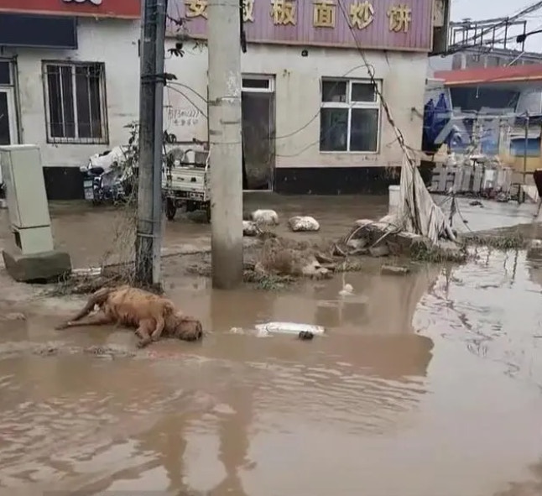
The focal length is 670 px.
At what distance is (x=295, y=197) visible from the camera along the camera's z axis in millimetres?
15180

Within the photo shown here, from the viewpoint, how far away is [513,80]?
26.6 meters

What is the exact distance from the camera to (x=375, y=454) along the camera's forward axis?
3758 millimetres

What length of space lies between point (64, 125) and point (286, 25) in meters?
5.21

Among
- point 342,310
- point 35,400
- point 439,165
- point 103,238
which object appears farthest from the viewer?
point 439,165

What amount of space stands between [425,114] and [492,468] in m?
14.8

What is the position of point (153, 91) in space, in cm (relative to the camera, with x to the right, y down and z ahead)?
(-116, -155, 666)

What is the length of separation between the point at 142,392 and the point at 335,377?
140 cm

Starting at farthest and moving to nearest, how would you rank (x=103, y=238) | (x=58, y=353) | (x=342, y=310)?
(x=103, y=238) > (x=342, y=310) > (x=58, y=353)

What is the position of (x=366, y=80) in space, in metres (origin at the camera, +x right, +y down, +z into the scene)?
(2.23, -3.93, 15.68)

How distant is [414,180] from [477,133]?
11575 millimetres

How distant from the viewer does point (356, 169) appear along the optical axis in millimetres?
15883

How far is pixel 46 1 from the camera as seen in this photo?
12.6m

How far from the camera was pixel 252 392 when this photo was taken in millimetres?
4586

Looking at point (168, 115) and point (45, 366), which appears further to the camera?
point (168, 115)

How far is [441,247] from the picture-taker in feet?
30.1

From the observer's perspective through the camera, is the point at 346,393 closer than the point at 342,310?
Yes

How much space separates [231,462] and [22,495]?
108cm

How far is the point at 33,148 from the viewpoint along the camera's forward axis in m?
7.05

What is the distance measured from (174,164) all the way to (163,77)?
489cm

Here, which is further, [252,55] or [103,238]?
[252,55]

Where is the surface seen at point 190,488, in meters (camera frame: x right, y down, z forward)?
(-0.41, 1.22, 3.39)

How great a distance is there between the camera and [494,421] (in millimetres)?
4223
